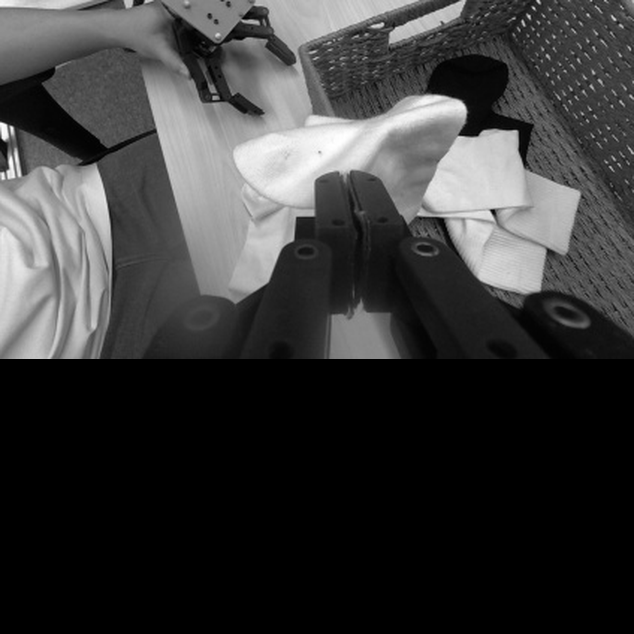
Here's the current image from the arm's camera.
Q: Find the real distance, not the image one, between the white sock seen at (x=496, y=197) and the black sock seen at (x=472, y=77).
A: roughly 5.7 in
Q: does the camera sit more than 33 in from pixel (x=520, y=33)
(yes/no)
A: no
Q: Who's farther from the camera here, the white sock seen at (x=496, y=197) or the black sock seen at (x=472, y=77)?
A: the black sock
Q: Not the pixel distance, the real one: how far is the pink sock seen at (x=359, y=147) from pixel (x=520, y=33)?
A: roughly 14.3 in
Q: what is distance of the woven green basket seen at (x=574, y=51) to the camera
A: roughly 12.5 in
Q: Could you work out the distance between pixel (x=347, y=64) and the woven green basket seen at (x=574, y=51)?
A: roughly 8.8 in
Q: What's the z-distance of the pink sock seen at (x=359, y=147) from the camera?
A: roughly 5.1 in
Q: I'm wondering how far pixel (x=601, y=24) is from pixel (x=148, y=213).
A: roughly 22.4 in
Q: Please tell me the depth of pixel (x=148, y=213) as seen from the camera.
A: roughly 18.9 in
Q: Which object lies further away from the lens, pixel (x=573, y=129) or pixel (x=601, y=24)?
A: pixel (x=573, y=129)
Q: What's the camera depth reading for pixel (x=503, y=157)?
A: roughly 12.8 in
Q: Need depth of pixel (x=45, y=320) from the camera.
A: roughly 14.1 in
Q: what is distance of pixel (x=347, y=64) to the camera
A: roughly 13.1 in
